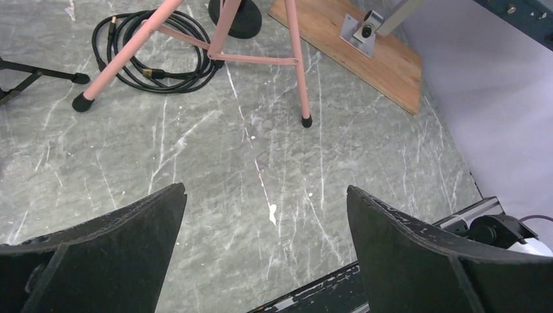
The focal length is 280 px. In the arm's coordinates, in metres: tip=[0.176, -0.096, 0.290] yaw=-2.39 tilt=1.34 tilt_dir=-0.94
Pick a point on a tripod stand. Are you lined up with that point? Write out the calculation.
Tripod stand: pixel (152, 25)
Where the gripper would land if it went straight down: (181, 247)
Offset right in the picture: about -0.085 m
Offset up in the picture: about 0.225 m
Picture right, in the arm's axes = (cos(yaw), sin(yaw)) = (cos(-2.39), sin(-2.39)) = (-0.731, -0.683)
Picture up, in the arm's axes = (-sin(yaw), cos(yaw)) = (0.683, -0.731)
Move = offset right * picture right + offset up * picture up = -0.085 * (-0.731, -0.683) + 0.225 * (0.683, -0.731) = (0.216, -0.106) m
Target = tip + move = (0.176, -0.096) + (0.216, -0.106) = (0.392, -0.202) m
Distance to move = sqrt(0.216^2 + (-0.106)^2) = 0.241 m
Lined up (within 0.02 m)? 0.241 >= 0.02, so no
